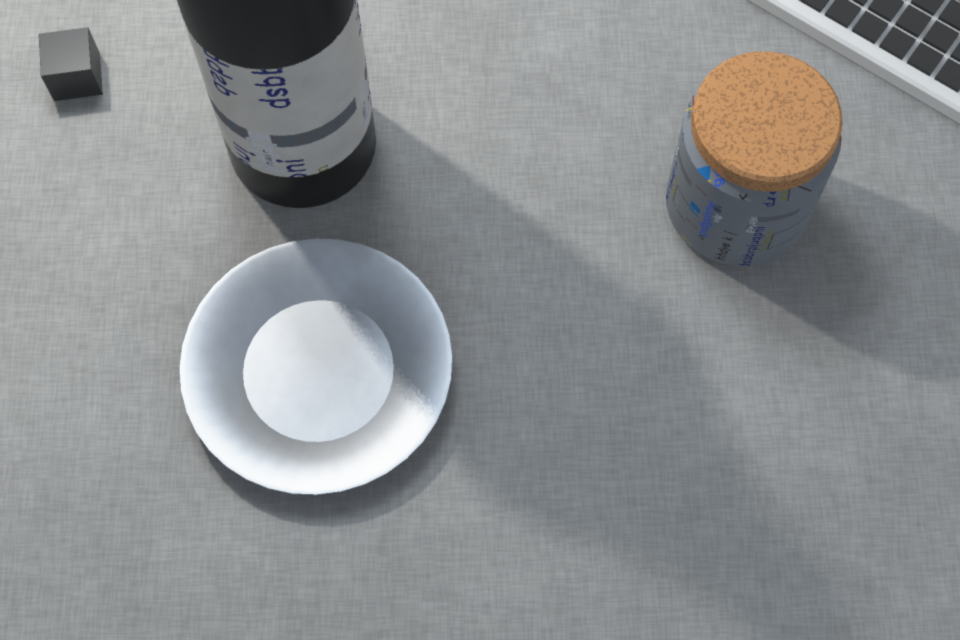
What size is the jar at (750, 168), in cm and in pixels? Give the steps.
Real size: about 12.5 cm
Edge pixels: (719, 261), (788, 55)
Size in pixels = sqrt((788 - 719)^2 + (261 - 55)^2) = 217 px
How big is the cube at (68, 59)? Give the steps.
Real size: about 4.1 cm
Edge pixels: (65, 30), (74, 98)
Size in pixels = sqrt((74 - 65)^2 + (98 - 30)^2) = 69 px
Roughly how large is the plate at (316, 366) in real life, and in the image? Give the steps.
Real size: about 14.9 cm
Edge pixels: (180, 366), (451, 366)
Size in pixels = 451 - 180 = 271 px
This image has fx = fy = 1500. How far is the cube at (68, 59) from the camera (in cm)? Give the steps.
Depth = focal length * real size / size in pixels = 1500 * 4.1 / 69 = 89.1 cm
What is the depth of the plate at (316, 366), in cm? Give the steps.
Depth = focal length * real size / size in pixels = 1500 * 14.9 / 271 = 82.5 cm
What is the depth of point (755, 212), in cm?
79.3
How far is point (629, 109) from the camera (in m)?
0.902
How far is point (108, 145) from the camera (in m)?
0.894
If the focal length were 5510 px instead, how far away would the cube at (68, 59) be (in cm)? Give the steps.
Depth = focal length * real size / size in pixels = 5510 * 4.1 / 69 = 327.4 cm
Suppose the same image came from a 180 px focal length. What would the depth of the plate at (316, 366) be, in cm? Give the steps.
Depth = focal length * real size / size in pixels = 180 * 14.9 / 271 = 9.9 cm
